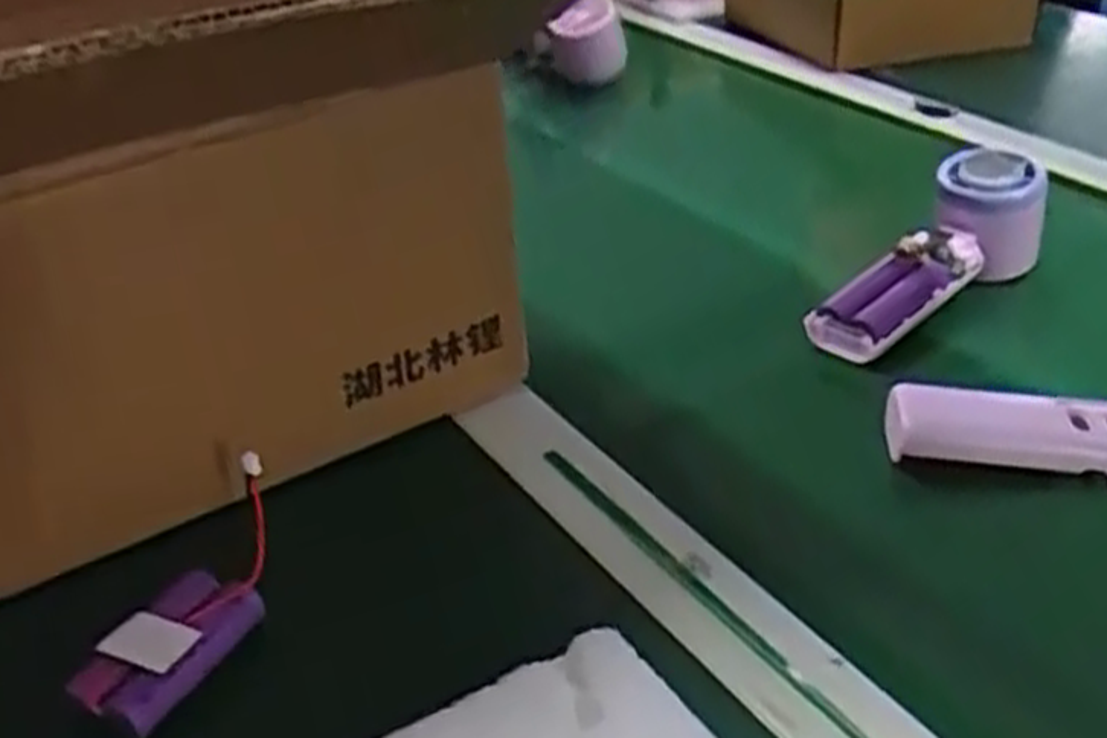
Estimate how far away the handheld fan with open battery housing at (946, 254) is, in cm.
62.1
